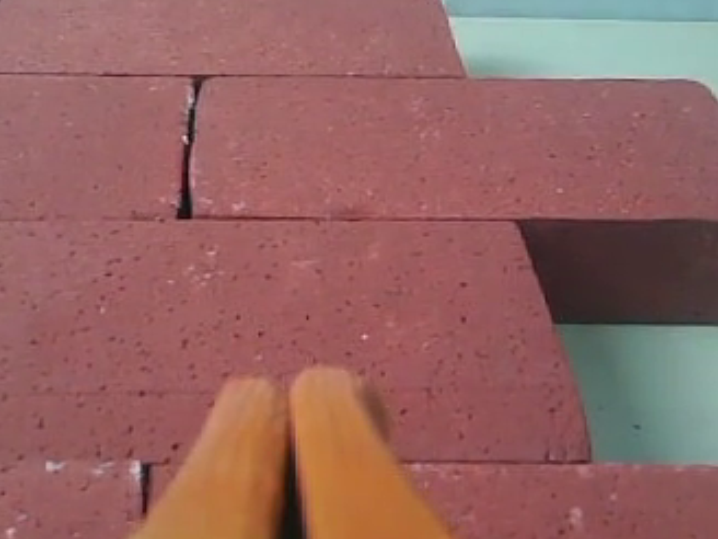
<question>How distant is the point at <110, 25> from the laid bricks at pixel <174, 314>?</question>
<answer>About 23.6 cm apart.</answer>
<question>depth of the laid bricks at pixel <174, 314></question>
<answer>The laid bricks at pixel <174, 314> sits about 34.7 cm away.</answer>
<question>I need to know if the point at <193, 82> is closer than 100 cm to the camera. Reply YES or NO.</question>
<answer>YES</answer>
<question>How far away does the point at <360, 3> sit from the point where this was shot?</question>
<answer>Close to 56.5 cm.</answer>
